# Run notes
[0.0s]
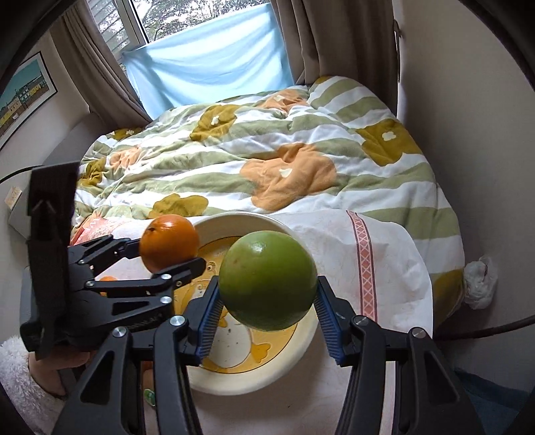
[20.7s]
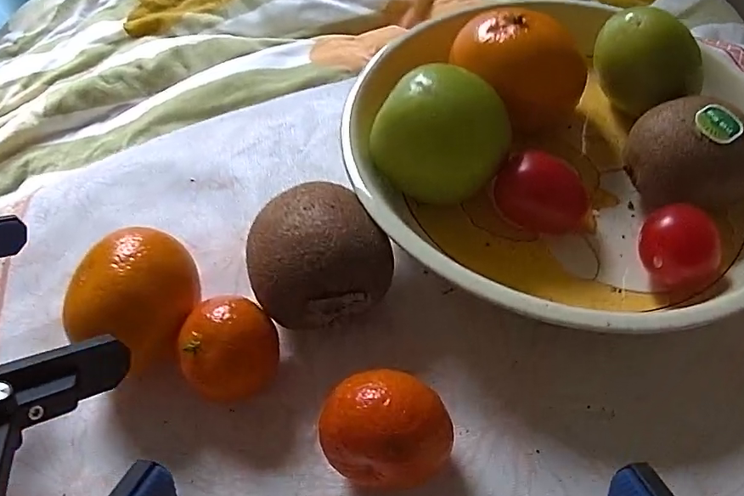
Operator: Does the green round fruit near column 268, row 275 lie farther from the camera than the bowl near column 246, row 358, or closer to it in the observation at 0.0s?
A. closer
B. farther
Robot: A
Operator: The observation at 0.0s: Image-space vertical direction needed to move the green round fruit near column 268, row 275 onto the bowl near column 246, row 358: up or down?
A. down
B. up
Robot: A
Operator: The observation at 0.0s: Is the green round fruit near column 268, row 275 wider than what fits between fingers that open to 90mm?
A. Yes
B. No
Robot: B
